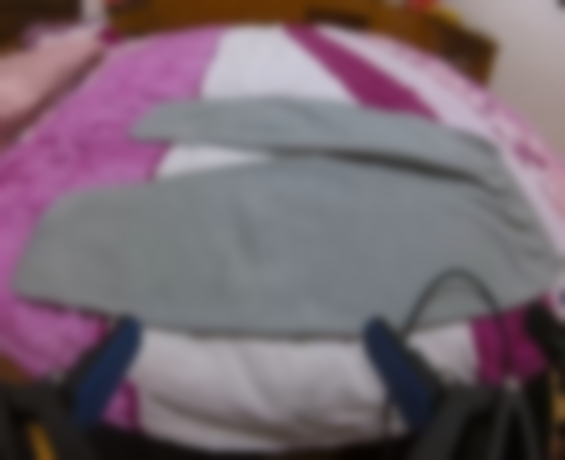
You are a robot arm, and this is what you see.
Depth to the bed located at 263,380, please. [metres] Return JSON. {"result_m": 0.147}
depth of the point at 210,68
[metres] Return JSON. {"result_m": 0.539}
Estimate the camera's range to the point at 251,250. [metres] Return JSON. {"result_m": 0.203}
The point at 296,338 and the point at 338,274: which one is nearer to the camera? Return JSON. {"result": "point at 296,338"}
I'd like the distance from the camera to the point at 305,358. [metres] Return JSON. {"result_m": 0.157}
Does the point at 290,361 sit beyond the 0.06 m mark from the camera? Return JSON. {"result": true}
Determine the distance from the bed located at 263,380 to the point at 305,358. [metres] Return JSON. {"result_m": 0.030}
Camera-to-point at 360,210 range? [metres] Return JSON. {"result_m": 0.240}
